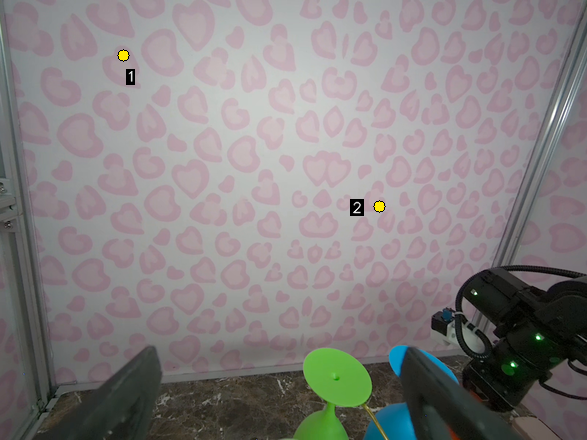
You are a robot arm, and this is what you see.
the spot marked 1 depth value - 41.8 cm
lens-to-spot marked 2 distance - 65.0 cm
